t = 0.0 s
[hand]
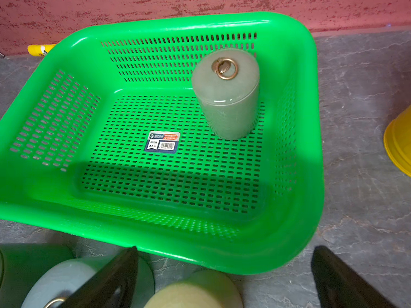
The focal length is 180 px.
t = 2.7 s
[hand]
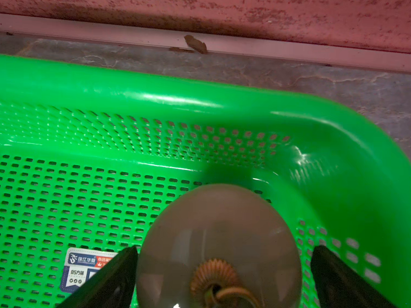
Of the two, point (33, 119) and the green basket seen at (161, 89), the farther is point (33, 119).
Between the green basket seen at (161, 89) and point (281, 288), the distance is 10.1 cm.
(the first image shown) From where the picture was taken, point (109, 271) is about 8.0 cm away.
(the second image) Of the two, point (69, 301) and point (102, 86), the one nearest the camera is point (69, 301).
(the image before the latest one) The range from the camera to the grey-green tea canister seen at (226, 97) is 19.6 cm.
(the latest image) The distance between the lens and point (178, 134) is 11.8 cm.
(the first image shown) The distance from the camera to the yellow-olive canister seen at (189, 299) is 13.6 cm.
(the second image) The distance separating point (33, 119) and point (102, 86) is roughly 7.8 cm.
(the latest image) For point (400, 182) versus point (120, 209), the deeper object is point (120, 209).
